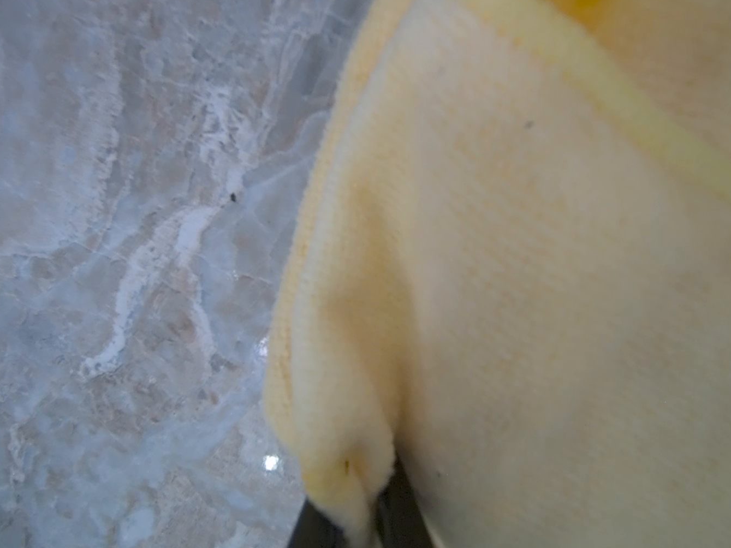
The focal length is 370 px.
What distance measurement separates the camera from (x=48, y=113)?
11.4cm

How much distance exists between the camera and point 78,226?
12.5 centimetres

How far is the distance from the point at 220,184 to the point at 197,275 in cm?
3.0

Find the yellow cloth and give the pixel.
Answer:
[572,272]

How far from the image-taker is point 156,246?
0.118m

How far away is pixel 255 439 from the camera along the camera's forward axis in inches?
5.20

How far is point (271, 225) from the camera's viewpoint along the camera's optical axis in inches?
4.12

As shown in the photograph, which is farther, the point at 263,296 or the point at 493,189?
the point at 263,296

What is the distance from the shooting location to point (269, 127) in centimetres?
9.6

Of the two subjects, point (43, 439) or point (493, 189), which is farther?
point (43, 439)

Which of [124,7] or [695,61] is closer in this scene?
[695,61]

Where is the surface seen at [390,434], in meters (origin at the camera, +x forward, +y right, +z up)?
(0.076, 0.005, -0.031)

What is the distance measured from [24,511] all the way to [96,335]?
0.132 m

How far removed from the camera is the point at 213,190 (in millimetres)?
106

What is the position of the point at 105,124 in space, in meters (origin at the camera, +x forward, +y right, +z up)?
(0.110, -0.078, 0.042)

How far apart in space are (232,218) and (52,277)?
0.082m

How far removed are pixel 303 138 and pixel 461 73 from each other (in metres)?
0.044

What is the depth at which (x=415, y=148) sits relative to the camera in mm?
74
